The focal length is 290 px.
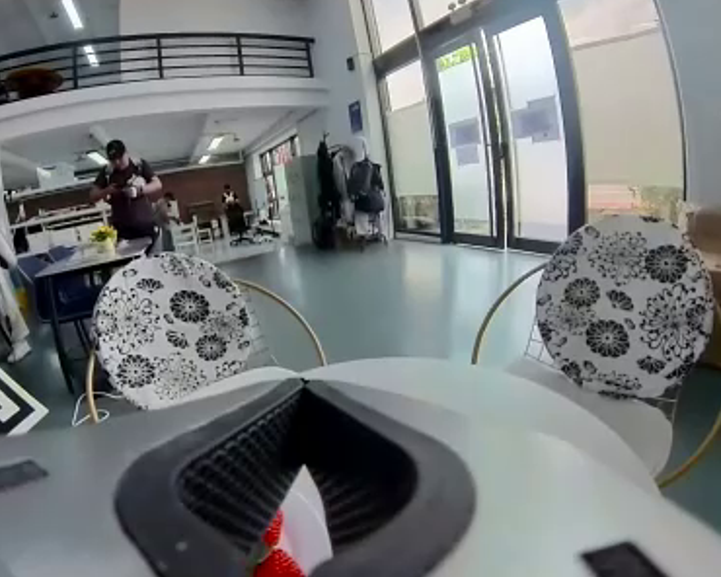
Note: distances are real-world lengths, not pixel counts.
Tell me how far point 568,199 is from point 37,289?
3927 mm

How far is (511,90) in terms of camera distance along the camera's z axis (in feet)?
7.773

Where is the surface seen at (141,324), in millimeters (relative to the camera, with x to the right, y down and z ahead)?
(-499, 103, 575)

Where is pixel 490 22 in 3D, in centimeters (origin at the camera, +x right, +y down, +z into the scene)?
(141.4, -251.4, 213.6)

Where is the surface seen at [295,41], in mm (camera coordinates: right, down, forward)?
(-912, -3861, 3554)

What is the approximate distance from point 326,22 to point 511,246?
4.102m

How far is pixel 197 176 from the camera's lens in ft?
15.805

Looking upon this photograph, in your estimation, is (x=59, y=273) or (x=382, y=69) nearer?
(x=59, y=273)

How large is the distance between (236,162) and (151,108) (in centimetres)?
251.4

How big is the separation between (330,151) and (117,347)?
3.738m

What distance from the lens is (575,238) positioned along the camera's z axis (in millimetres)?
619

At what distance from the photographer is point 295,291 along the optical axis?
2711 mm

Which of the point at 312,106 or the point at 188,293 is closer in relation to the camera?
the point at 188,293

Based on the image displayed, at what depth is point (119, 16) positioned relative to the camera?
204.4cm

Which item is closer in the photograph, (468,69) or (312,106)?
(468,69)

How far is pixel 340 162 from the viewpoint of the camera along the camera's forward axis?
359.5 centimetres

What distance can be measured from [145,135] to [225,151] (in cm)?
155.3

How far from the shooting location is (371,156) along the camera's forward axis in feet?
11.931

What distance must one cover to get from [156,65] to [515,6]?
432.7cm

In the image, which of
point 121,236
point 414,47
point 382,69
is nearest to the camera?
point 121,236

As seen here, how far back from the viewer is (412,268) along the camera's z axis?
116.18 inches

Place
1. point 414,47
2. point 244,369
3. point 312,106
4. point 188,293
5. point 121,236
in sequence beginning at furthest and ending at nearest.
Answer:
point 312,106 → point 414,47 → point 121,236 → point 244,369 → point 188,293

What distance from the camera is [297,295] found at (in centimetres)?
262.6
